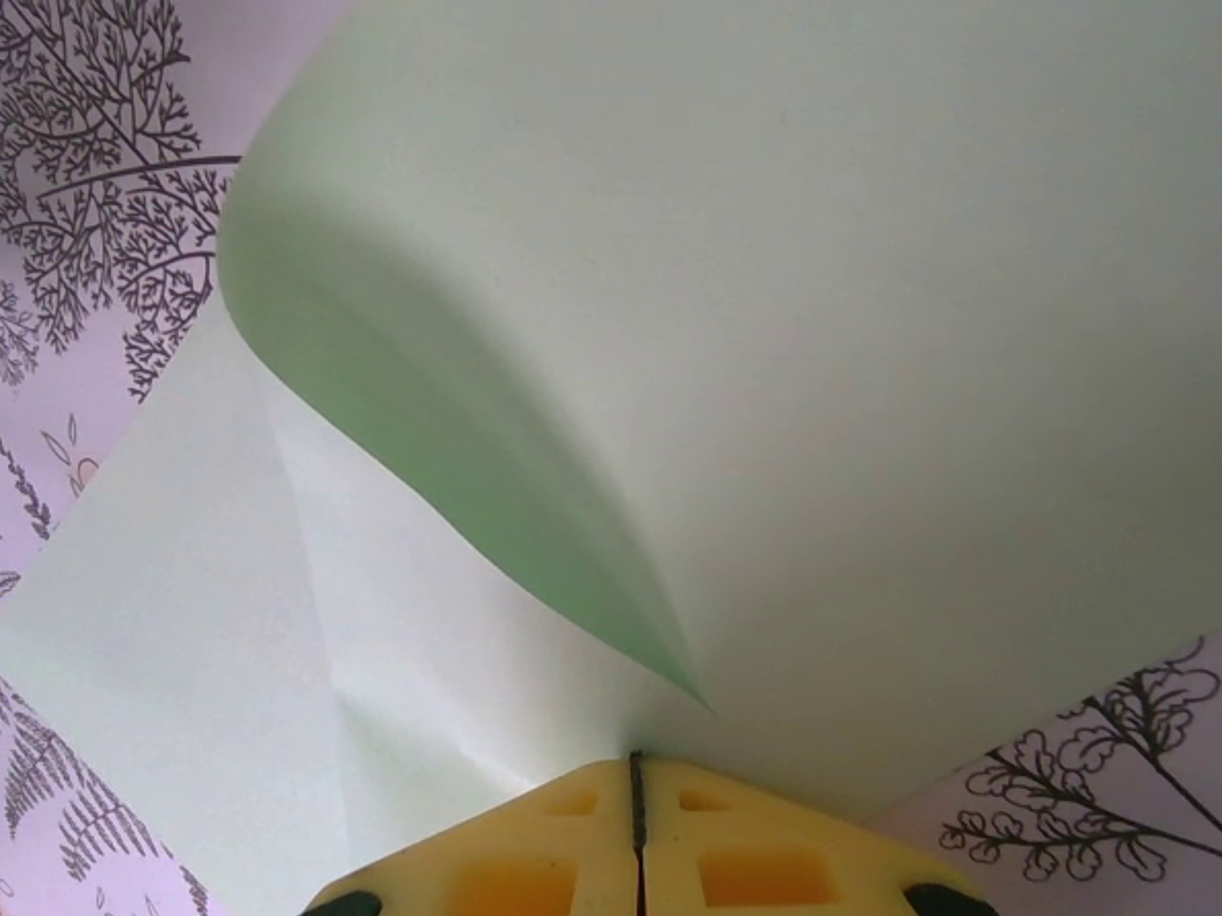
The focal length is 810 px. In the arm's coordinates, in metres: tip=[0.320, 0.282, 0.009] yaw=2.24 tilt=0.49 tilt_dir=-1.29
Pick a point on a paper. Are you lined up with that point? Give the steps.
Paper: pixel (882, 302)
Where the gripper would land: (641, 796)
Gap right in the image ≈ 0.024 m
Gap up in the image ≈ 0.056 m
Image right, in the arm's axes = (cos(yaw), sin(yaw)) = (cos(2.24), sin(2.24)) = (-0.620, 0.784)
Image up, in the arm's axes = (-sin(yaw), cos(yaw)) = (-0.784, -0.620)
Move = gap right · image right + gap up · image up = 0.024 · (-0.620, 0.784) + 0.056 · (-0.784, -0.620) = (-0.059, -0.016) m
New position = tip + move = (0.320, 0.282) + (-0.059, -0.016) = (0.261, 0.266) m
Length of the move = √((-0.059)² + (-0.016)²) = 0.061 m
Lined up (within 0.02 m)? 0.061 ≥ 0.02, so no
